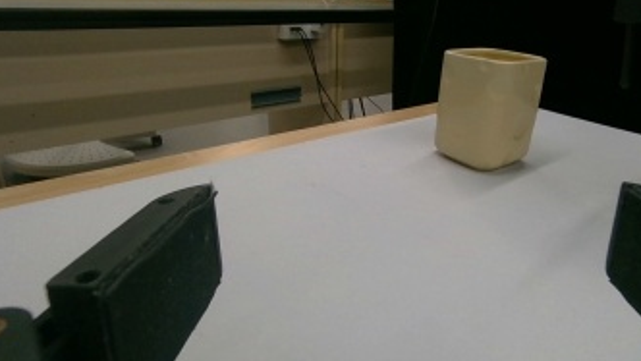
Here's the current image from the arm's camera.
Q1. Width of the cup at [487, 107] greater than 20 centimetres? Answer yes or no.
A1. no

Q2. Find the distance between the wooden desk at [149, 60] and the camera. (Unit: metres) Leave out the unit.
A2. 1.270

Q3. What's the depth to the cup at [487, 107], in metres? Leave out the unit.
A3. 0.392

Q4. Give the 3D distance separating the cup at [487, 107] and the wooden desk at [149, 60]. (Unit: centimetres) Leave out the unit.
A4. 120.6

